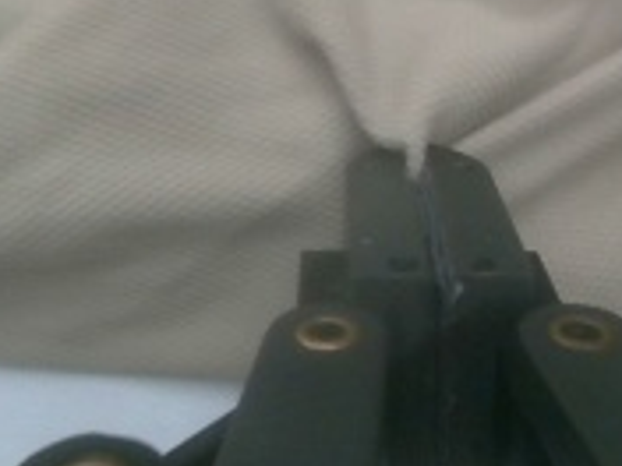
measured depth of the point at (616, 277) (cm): 9.8
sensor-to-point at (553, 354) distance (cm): 6.6
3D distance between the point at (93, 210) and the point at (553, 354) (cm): 5.2
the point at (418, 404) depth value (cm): 7.8
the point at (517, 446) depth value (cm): 7.5
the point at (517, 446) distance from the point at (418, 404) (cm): 1.0
